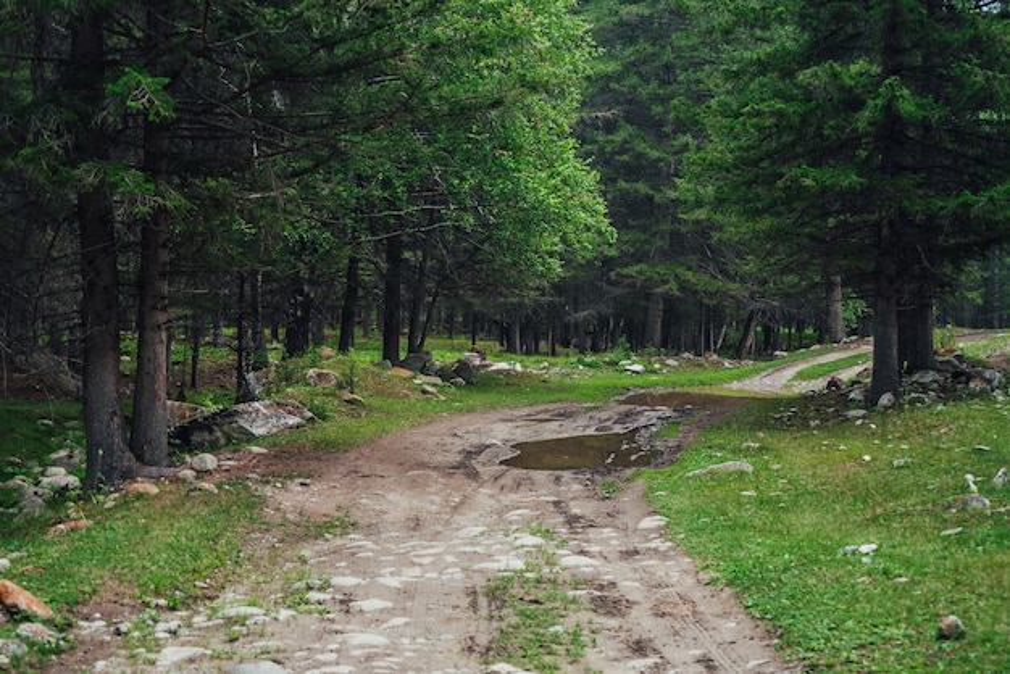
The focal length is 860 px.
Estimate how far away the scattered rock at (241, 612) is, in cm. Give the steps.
Endpoints: (217, 612), (266, 612)
Actual size ≈ 39.9 cm
Size in the image = 266 - 217 = 49 px
Distance = focal length × actual size / size in the image = 860 × 39.9 / 49 = 700.3 cm
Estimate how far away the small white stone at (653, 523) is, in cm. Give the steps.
Endpoints: (637, 525), (666, 521)
Actual size ≈ 35.5 cm
Size in the image = √((666 - 637)² + (525 - 521)²) = 29 px
Distance = focal length × actual size / size in the image = 860 × 35.5 / 29 = 1052.8 cm
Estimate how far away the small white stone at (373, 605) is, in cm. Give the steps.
Endpoints: (348, 609), (393, 603)
Actual size ≈ 37.7 cm
Size in the image = √((393 - 348)² + (609 - 603)²) = 45 px
Distance = focal length × actual size / size in the image = 860 × 37.7 / 45 = 720.5 cm
